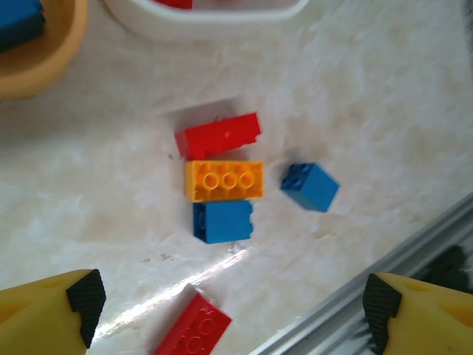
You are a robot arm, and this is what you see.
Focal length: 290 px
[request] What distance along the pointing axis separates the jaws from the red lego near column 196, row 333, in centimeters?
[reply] 8.2
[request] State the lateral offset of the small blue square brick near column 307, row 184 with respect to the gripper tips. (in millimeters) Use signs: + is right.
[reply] +66
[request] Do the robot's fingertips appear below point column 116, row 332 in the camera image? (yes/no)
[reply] No
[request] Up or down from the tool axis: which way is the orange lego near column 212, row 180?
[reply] down
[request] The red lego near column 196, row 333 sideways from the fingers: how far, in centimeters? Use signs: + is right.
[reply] -2.9
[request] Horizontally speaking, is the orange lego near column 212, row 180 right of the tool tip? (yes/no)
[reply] No
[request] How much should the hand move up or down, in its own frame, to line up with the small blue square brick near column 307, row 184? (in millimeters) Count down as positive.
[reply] +46
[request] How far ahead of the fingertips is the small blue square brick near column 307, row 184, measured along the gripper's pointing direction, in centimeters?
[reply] 16.3
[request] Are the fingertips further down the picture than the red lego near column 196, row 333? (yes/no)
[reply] No
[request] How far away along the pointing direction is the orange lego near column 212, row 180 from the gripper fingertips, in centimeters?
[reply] 13.9
